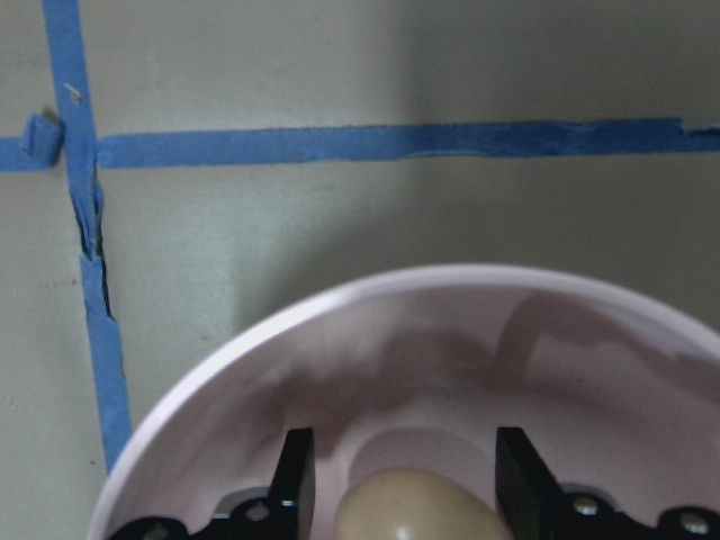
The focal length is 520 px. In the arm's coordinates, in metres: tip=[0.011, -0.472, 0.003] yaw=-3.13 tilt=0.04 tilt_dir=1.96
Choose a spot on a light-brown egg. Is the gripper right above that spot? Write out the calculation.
Light-brown egg: pixel (416, 512)
Going straight down, the gripper lands at: (403, 459)
Error right in the image ~ 0.003 m
Error up in the image ~ -0.008 m
Image right, in the arm's axes = (cos(yaw), sin(yaw)) = (cos(-3.13), sin(-3.13)) = (-1.000, -0.012)
Image up, in the arm's axes = (-sin(yaw), cos(yaw)) = (0.012, -1.000)
Move = error right * image right + error up * image up = 0.003 * (-1.000, -0.012) + (-0.008) * (0.012, -1.000) = (-0.003, 0.008) m
Goal = tip + move = (0.011, -0.472) + (-0.003, 0.008) = (0.008, -0.464) m
Length of the move = sqrt((-0.003)**2 + 0.008**2) = 0.009 m
Lined up (within 0.02 m)? 0.009 < 0.02, so yes
